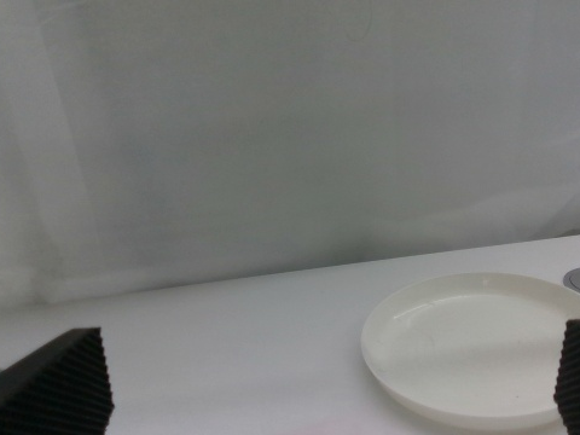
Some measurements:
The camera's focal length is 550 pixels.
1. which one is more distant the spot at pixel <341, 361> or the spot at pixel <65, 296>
the spot at pixel <65, 296>
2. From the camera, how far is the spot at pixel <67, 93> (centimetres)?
55.9 centimeters
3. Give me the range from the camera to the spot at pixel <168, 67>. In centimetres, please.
55.0 centimeters
